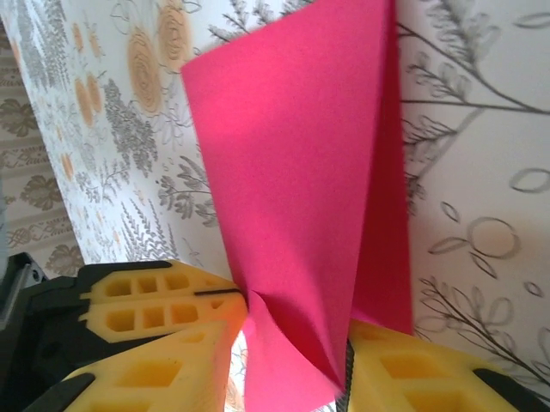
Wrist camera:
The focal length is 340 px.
How far does point column 205, row 328 lie from the point of view of this shot? Reply in plain English.
Answer:
That's 3.3 in.
How far does point column 466, row 129 lie from the point of view of this shot? Reply in plain English.
Answer:
That's 2.6 in.
How far does point column 102, row 159 lie from the point of view of this shot? Reply in plain English.
Answer:
That's 11.4 in.
How far does point column 180, row 112 lie from the point of view of this shot? Reply in plain English.
Answer:
That's 6.1 in.
How far does point column 90, row 18 lie from the point of view of this shot? Reply in plain English.
Answer:
That's 8.3 in.
How far does point column 118, row 63 lie from the point of view of this shot? Reply in plain English.
Answer:
That's 7.8 in.
Compute the depth of point column 98, row 185 in camera coordinates. Reply in plain English.
Answer:
I'd estimate 13.0 in.
